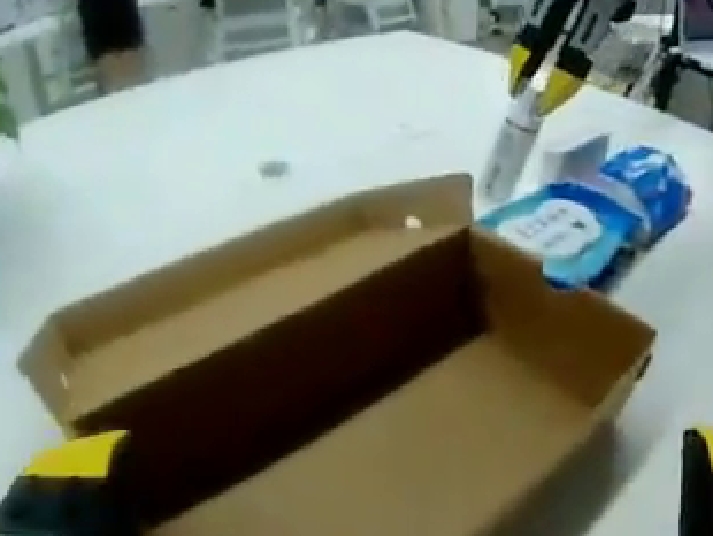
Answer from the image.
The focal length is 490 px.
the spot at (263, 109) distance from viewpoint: 78.0 centimeters
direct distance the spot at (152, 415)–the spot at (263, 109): 64.3 centimeters
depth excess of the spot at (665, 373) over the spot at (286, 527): 6.4 centimeters
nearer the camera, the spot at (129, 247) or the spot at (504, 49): the spot at (129, 247)
